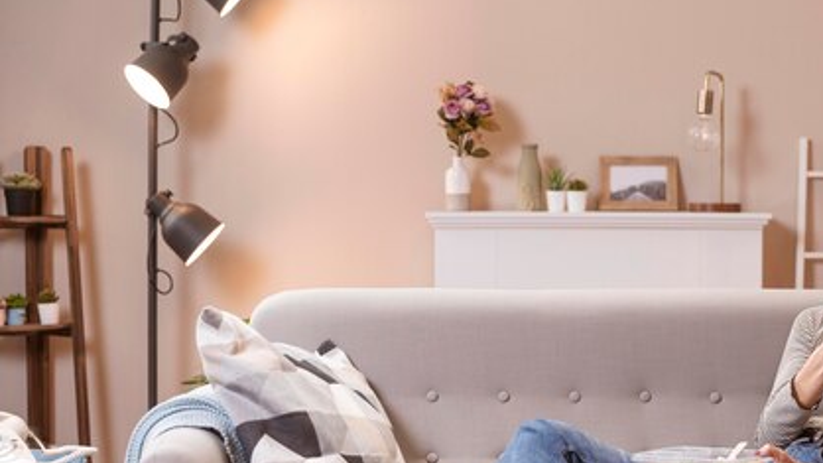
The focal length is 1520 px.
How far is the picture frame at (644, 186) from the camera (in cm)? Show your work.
Edges: (599, 183), (680, 183)
Real size: about 25.1 cm
Apparent size = 680 - 599 = 81 px
Depth = focal length * real size / apparent size = 1520 * 25.1 / 81 = 471.0 cm
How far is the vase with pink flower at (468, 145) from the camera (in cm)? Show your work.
Edges: (455, 82), (467, 210)
Real size: about 39.2 cm
Apparent size = sqrt((467 - 455)^2 + (210 - 82)^2) = 129 px
Depth = focal length * real size / apparent size = 1520 * 39.2 / 129 = 461.9 cm
